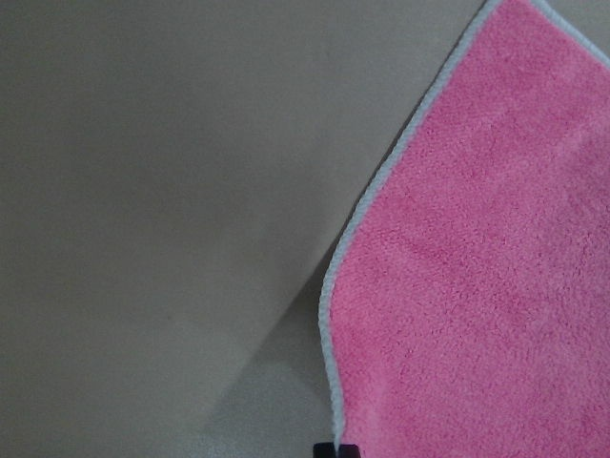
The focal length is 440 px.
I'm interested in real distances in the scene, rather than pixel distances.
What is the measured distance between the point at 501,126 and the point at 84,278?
204 mm

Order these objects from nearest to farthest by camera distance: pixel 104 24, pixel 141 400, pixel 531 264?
1. pixel 104 24
2. pixel 141 400
3. pixel 531 264

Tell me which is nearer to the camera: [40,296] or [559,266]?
[40,296]

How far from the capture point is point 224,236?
0.641 feet

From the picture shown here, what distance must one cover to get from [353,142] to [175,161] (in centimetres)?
7.9

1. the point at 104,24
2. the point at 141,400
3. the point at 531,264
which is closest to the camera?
the point at 104,24

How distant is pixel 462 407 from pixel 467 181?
114mm

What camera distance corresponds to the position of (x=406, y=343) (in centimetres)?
21.3

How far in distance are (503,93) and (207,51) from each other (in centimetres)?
14.2

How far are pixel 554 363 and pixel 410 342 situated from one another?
8.9 cm

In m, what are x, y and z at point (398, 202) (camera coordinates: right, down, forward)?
(0.045, -0.013, 0.210)

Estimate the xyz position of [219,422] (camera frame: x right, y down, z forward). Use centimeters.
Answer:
(-4.0, 8.9, 20.5)

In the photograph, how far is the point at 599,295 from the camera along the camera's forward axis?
24.3cm

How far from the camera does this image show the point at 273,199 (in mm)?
198

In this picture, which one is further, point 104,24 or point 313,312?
point 313,312

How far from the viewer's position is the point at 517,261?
22.6 centimetres

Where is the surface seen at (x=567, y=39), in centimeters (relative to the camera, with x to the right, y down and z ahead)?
(13.2, -9.6, 22.1)

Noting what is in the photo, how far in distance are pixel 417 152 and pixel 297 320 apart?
0.320ft

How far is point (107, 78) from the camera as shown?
0.580 ft

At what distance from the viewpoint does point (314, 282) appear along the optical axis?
207 millimetres

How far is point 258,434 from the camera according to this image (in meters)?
0.210

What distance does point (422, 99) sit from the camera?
209 millimetres

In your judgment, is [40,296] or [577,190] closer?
[40,296]
